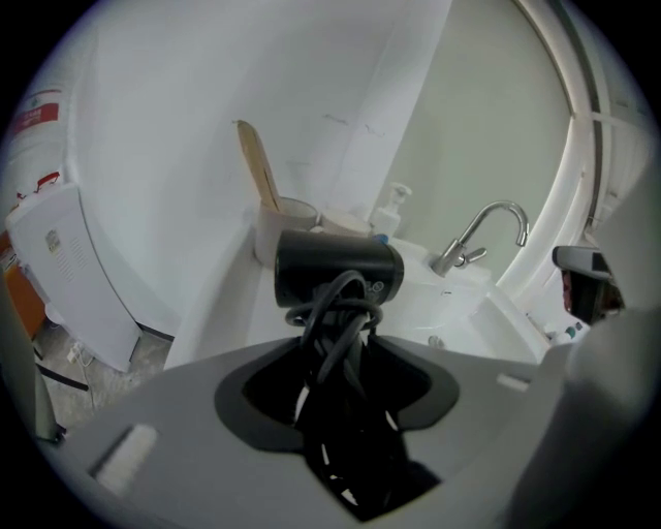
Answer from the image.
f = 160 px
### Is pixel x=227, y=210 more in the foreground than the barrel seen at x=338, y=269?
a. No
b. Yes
a

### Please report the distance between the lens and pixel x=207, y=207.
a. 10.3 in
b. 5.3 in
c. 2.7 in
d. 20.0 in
a

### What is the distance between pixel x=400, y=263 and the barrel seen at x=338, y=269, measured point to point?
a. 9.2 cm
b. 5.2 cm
b

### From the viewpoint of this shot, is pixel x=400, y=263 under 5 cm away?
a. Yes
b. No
b

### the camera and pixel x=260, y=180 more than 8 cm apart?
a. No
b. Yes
b

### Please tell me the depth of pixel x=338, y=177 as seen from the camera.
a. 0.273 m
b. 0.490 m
a

